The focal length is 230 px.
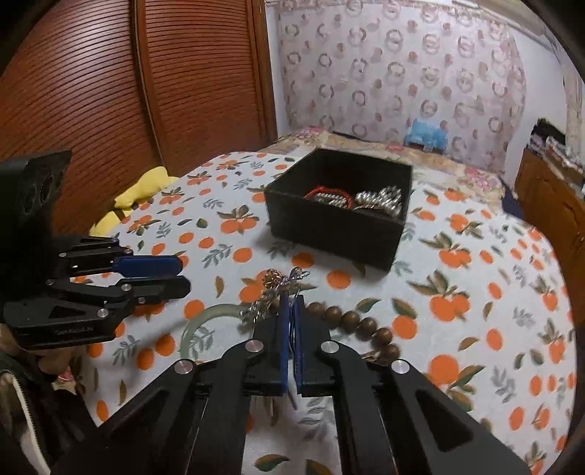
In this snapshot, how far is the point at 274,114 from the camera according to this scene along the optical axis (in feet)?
6.579

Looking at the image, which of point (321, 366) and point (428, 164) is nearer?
point (321, 366)

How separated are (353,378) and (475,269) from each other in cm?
21.0

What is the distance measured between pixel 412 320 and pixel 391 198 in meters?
0.152

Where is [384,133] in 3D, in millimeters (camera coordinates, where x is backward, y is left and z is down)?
(-1751, -848, -1031)

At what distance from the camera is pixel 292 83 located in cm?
181.4

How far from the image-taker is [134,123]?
0.622 metres

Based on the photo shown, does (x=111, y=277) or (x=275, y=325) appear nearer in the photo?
(x=275, y=325)

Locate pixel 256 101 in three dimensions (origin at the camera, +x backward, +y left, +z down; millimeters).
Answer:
(-1134, 210, -868)

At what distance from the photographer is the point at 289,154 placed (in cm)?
110.0

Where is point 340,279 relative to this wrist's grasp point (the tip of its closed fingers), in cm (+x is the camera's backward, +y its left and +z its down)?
(-6.4, -4.2, -0.8)

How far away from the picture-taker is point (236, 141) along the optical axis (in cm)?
113.0

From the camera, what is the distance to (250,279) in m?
0.202

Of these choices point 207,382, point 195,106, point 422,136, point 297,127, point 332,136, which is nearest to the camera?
point 207,382

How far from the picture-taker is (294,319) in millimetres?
99

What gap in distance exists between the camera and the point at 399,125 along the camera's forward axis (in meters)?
1.623

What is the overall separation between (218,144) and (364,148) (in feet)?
2.728

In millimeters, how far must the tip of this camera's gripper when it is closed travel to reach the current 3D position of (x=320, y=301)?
55

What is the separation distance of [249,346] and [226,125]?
1201mm

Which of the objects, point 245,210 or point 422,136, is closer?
point 245,210

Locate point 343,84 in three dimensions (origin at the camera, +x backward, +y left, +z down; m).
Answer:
(-1.611, -0.472, -1.469)

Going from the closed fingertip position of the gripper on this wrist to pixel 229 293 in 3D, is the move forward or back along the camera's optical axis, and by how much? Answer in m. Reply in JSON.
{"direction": "forward", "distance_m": 0.063}

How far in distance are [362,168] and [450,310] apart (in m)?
0.194

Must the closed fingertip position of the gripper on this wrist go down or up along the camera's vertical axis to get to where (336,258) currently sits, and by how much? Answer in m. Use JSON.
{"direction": "up", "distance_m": 0.025}

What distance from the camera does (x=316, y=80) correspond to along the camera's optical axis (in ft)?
5.566

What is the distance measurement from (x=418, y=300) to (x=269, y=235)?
0.537ft

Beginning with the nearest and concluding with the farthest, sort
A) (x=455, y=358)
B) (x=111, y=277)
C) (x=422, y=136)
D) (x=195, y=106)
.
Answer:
(x=455, y=358), (x=111, y=277), (x=195, y=106), (x=422, y=136)
